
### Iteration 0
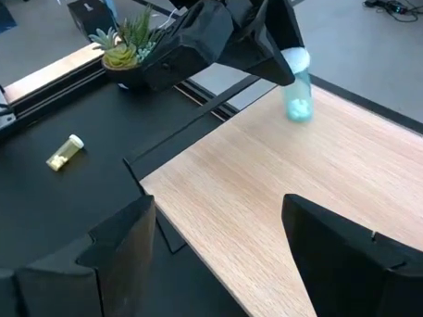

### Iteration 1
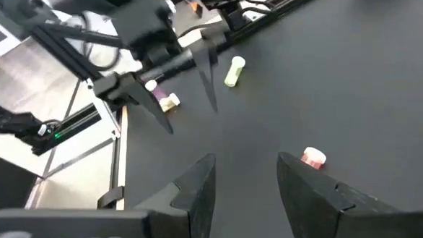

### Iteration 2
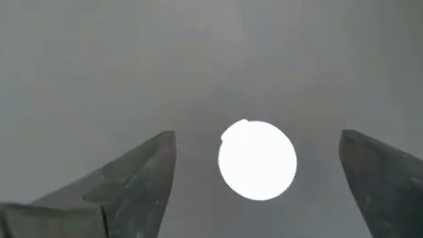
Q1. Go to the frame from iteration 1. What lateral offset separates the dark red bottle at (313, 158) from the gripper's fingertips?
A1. Just about 10.1 cm to the right.

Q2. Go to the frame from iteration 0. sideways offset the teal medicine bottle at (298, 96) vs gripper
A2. Approximately 8.1 cm to the right.

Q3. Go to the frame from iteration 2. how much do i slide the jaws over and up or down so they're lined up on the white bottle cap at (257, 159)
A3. Shift 0.0 cm to the left and 0.6 cm down.

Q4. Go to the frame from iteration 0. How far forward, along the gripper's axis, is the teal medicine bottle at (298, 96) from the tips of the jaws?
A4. Roughly 15.6 cm.

